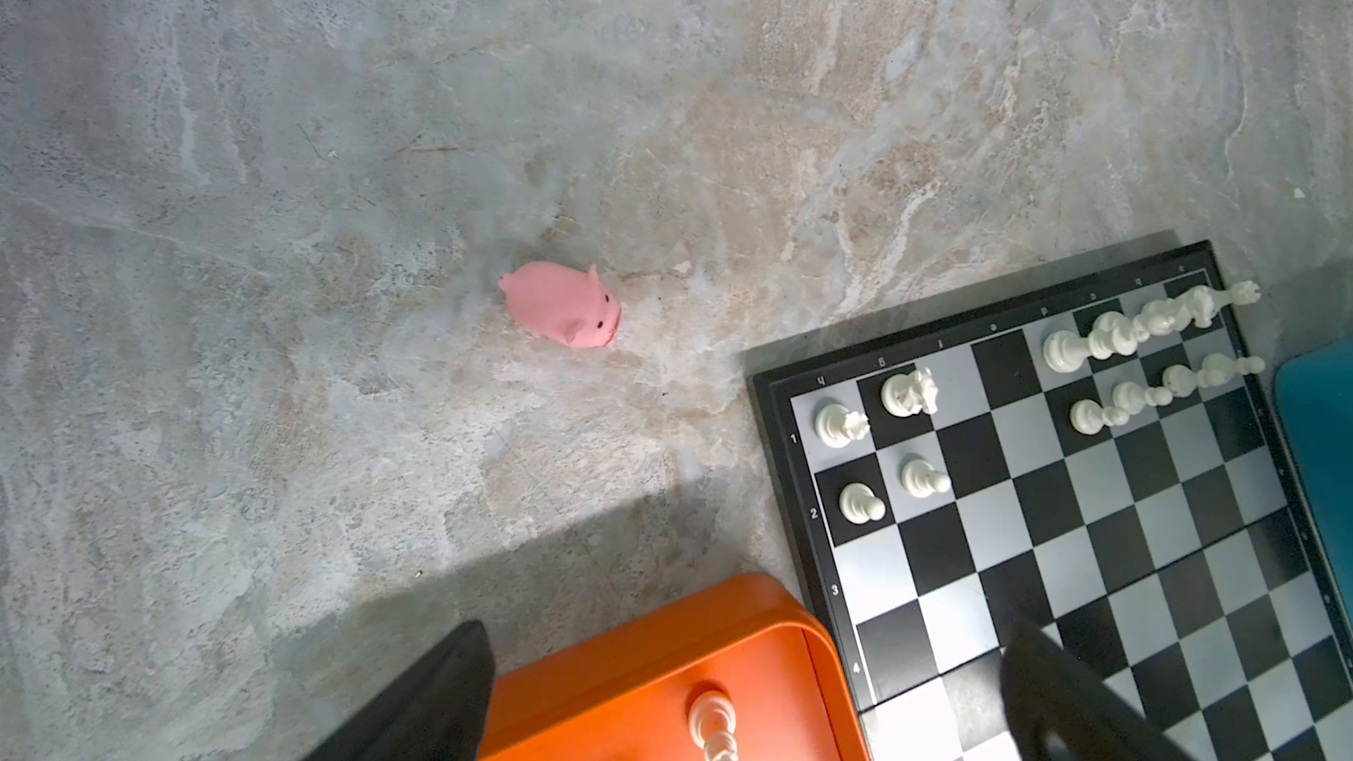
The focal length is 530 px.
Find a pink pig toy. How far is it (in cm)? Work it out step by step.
Location: (564, 303)
Endpoints: (507, 300), (621, 310)
Size in the image = √((621 − 507)² + (310 − 300)²) = 114 px
Actual size ≈ 4.5 cm
Distance from the camera = focal length × actual size ÷ size in the image = 530 × 4.5 ÷ 114 = 20.9 cm
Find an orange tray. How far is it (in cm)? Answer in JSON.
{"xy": [595, 744], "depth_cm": 21.7}
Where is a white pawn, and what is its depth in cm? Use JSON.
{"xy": [922, 480], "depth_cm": 23.7}
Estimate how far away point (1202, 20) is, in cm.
35.2
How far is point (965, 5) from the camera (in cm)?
31.5
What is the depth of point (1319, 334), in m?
0.33
